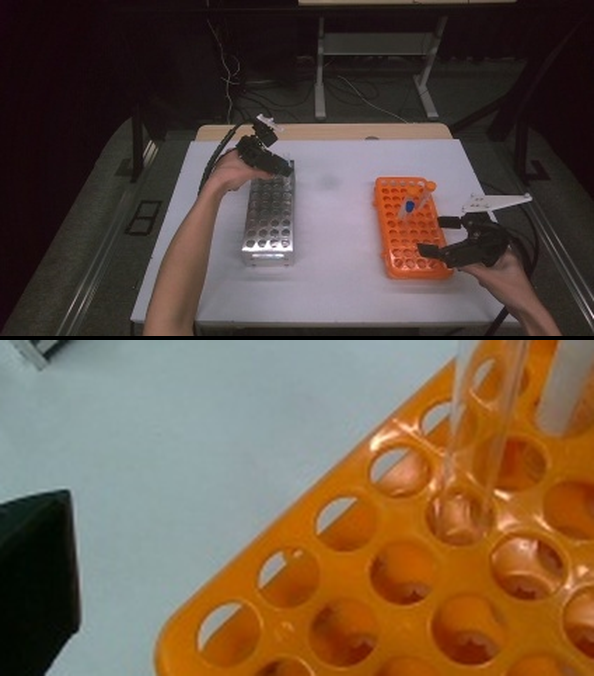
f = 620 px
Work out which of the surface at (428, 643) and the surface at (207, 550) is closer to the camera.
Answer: the surface at (428, 643)
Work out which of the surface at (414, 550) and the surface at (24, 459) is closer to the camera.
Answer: the surface at (414, 550)
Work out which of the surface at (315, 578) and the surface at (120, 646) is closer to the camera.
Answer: the surface at (315, 578)
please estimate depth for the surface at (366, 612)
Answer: 0.164 m
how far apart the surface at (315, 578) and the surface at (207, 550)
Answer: 0.079 m
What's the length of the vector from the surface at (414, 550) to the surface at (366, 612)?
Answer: 0.022 m
